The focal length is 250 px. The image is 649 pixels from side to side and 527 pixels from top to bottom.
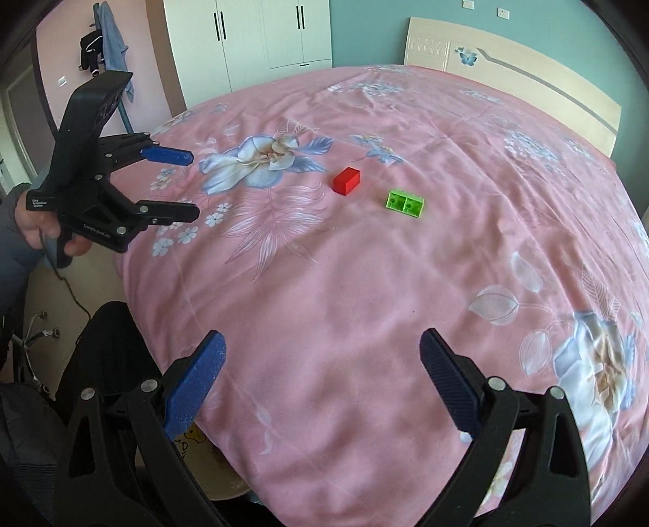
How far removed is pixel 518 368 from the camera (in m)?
0.153

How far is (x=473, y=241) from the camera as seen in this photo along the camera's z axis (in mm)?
253

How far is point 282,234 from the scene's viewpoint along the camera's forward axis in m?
0.269

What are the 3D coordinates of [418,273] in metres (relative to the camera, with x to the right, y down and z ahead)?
(0.095, 0.007, 0.231)

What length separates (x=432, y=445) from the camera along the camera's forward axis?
13.0cm

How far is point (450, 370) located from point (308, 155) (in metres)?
0.369

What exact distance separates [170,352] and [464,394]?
0.245m

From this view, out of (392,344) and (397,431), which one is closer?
(397,431)

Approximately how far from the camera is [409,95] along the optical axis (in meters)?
0.690

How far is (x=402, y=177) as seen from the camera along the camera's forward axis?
32.7 centimetres

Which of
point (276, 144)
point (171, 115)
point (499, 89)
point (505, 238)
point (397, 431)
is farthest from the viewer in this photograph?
point (171, 115)

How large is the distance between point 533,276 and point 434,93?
36.44 inches

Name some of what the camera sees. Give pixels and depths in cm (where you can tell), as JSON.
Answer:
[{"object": "green brick", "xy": [405, 203], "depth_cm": 28.4}, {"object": "trash bin", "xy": [227, 484]}, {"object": "red block", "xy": [347, 180], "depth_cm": 30.8}]

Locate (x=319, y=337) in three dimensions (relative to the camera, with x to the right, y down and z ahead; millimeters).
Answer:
(-2, 57, 192)

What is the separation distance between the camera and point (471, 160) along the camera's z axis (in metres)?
0.378

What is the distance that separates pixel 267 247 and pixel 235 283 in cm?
5.4

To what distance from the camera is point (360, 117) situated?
1.571ft

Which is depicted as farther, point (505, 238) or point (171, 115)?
point (171, 115)
